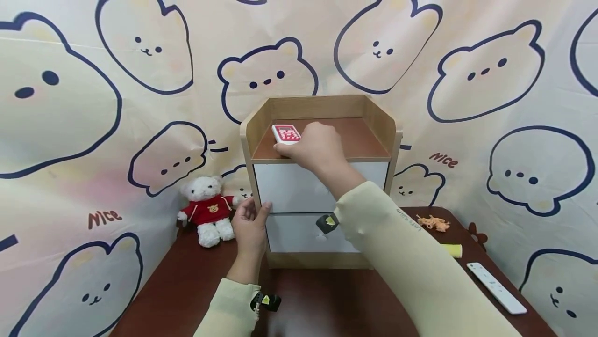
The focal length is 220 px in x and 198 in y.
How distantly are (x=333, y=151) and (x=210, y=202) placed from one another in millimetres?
585

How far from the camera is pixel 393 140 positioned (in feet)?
1.402

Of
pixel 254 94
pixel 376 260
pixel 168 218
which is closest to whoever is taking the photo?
pixel 376 260

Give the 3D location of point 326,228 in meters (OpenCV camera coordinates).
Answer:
(0.034, 0.105, 0.356)

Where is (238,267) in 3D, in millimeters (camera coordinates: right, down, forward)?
(-131, 216, 441)

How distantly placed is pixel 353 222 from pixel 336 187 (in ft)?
0.200

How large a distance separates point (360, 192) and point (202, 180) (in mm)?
624

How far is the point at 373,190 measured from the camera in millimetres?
321

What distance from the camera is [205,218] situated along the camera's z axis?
0.757 m

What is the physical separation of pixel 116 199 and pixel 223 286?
1.141 ft

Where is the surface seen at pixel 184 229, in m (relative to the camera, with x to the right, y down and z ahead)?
(-0.424, 0.237, 0.791)

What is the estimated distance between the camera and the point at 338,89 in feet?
2.148

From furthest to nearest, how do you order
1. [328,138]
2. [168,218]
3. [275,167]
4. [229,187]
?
[229,187] → [168,218] → [275,167] → [328,138]

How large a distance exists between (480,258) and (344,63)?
736mm

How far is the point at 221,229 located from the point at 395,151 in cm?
60.9

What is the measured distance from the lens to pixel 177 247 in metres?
0.712

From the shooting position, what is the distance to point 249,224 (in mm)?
468

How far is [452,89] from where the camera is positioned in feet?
2.024

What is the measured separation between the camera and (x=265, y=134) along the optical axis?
1.863 feet

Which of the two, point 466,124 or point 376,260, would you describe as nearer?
point 376,260

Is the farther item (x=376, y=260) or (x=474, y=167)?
(x=474, y=167)

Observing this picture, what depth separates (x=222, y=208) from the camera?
78.2 cm

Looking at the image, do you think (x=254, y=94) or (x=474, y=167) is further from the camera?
(x=474, y=167)
